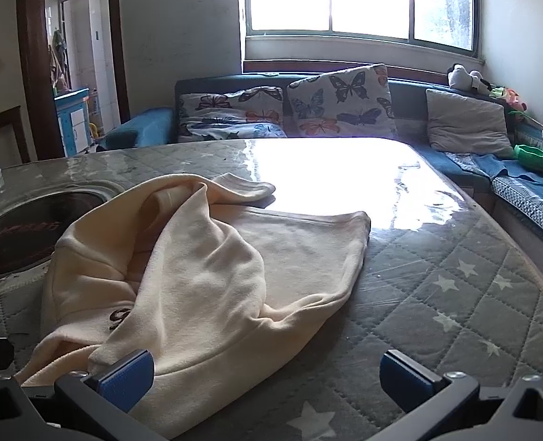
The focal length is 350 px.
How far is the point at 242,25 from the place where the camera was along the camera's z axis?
208.3 cm

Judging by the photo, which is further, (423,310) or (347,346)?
(423,310)

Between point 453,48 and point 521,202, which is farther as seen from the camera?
point 453,48

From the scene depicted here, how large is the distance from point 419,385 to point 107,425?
8.7 centimetres

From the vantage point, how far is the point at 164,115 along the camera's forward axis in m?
1.83

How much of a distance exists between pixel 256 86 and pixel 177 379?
2054mm

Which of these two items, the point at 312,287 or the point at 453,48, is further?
the point at 453,48

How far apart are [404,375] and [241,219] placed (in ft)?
0.89

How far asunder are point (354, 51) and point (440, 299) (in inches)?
108.73

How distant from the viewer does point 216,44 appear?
2.00m

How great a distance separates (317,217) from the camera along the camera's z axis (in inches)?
14.04

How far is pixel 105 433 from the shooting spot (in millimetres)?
57

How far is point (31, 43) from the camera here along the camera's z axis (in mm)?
1889

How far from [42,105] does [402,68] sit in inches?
108.66

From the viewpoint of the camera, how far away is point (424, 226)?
35.3 cm

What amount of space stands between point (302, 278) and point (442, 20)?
322.5 centimetres

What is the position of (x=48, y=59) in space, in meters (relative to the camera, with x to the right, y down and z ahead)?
(-1.691, -1.324, 2.109)

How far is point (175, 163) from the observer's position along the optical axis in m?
0.57

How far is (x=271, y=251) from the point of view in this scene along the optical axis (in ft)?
0.99

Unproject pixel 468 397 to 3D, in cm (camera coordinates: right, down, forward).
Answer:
(4.9, 4.1, 6.7)

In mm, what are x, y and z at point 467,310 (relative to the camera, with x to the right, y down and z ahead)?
(153, 65, 235)

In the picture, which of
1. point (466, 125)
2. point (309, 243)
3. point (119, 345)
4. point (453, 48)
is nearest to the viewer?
point (119, 345)

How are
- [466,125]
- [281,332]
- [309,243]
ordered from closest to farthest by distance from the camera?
[281,332] < [309,243] < [466,125]
